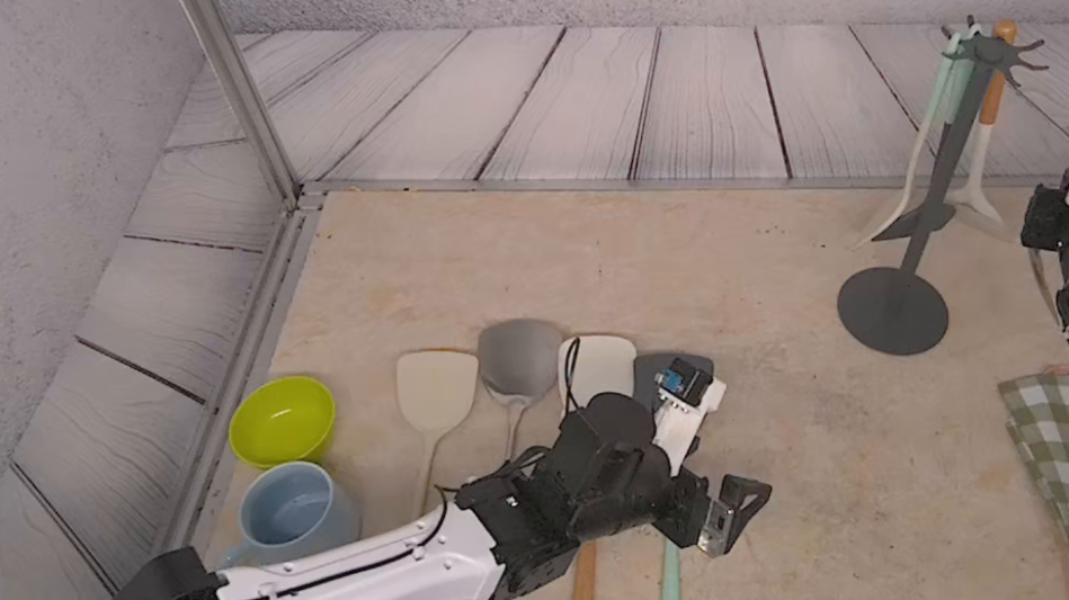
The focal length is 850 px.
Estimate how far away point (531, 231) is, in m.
1.189
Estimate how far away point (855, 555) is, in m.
0.886
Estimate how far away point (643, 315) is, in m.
1.091
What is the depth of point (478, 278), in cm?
113.5
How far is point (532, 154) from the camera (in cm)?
123.6
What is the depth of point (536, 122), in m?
1.190
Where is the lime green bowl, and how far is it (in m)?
(283, 419), 0.978 m
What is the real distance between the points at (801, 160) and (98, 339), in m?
0.897
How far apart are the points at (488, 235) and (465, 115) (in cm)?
17.0
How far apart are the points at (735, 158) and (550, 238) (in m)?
0.298
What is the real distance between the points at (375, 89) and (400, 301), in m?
0.291
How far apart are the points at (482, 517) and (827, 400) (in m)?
0.529
